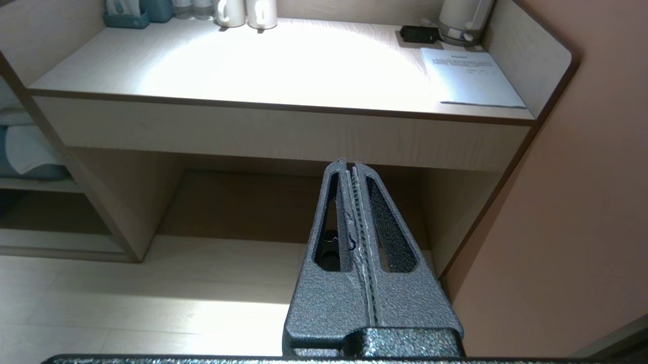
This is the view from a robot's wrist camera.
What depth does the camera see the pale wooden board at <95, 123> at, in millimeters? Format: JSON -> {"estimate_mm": 778}
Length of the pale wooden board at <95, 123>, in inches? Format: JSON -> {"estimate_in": 44.0}
